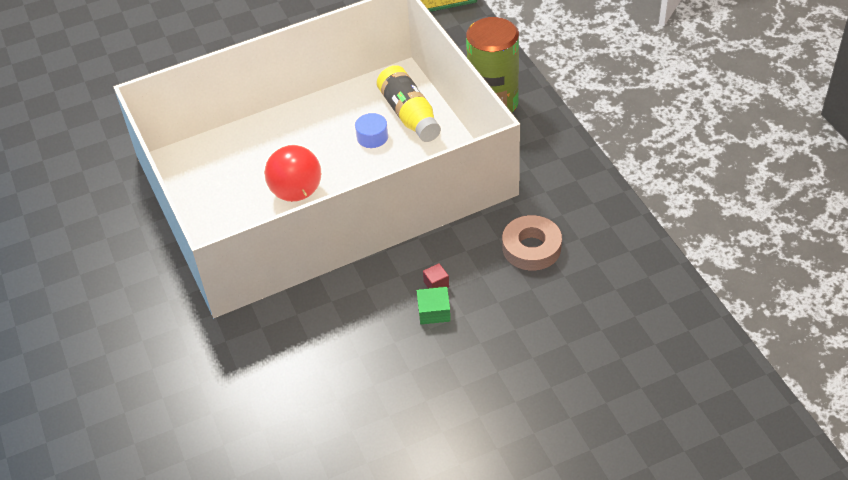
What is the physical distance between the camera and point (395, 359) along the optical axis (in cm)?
130.1

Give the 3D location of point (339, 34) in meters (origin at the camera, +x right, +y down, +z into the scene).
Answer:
(-0.111, -0.269, 1.543)

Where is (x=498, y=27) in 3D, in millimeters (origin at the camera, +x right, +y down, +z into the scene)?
(93, -266, 1475)

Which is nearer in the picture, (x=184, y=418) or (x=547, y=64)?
(x=184, y=418)

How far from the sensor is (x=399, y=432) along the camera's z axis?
48.82 inches

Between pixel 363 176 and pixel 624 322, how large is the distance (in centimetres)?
38.4

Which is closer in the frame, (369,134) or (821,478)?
(821,478)

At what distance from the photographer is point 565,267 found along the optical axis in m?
1.374

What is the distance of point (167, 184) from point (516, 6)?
1.656 meters

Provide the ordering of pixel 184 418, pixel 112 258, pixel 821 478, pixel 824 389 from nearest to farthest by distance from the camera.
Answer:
pixel 821 478
pixel 184 418
pixel 112 258
pixel 824 389

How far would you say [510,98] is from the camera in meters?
1.521

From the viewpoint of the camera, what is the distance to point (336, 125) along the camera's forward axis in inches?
60.91

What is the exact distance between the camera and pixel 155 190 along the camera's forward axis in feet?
4.748

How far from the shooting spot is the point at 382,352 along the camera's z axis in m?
1.309

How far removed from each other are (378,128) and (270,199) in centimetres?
16.6

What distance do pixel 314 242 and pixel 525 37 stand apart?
65.48 inches

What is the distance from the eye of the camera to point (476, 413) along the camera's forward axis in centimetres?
125.0

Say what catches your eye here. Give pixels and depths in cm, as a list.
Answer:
- cylinder (371, 130): 150.2 cm
- block (435, 277): 134.6 cm
